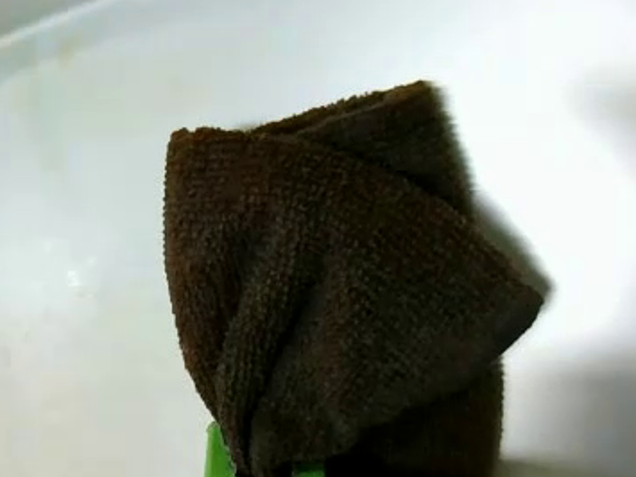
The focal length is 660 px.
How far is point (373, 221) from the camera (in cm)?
12.0
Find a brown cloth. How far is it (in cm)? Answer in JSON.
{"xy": [350, 309], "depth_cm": 11.9}
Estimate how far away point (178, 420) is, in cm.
18.9
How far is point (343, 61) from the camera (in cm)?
14.5
